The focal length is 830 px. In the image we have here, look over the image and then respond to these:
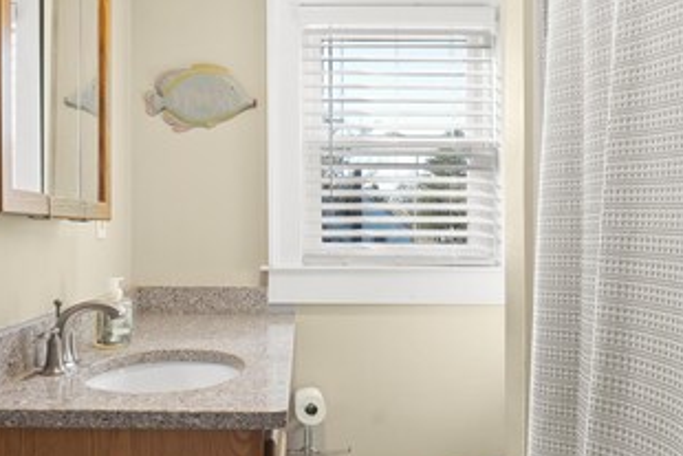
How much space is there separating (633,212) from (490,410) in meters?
1.95

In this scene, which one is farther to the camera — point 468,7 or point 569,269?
point 468,7

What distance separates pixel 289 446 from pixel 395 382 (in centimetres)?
44

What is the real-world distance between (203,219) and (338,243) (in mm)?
504

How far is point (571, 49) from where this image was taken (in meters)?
1.50

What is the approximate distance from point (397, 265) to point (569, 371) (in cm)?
161

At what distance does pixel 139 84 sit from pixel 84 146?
0.86 metres

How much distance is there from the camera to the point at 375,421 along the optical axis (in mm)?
3034

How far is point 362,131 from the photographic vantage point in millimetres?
3095

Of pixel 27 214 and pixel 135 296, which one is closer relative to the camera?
pixel 27 214

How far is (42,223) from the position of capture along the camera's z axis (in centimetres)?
196

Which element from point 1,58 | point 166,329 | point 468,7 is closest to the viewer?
point 1,58

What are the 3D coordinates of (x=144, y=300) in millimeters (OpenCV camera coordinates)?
(-719, 264, 3006)

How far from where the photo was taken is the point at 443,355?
120 inches

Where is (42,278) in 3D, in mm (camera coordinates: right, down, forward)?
(-716, 121, 1968)

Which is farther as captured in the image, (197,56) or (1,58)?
(197,56)

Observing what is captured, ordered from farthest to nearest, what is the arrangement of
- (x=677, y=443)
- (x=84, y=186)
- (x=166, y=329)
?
(x=166, y=329), (x=84, y=186), (x=677, y=443)

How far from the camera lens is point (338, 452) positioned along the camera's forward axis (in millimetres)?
3030

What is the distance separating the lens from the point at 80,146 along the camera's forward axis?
211 centimetres

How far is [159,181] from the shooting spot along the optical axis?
9.82 feet

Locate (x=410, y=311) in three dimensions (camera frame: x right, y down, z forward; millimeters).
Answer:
(248, 302, 3031)

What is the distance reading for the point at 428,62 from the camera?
3.10 metres

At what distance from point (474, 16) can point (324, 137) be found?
71 cm
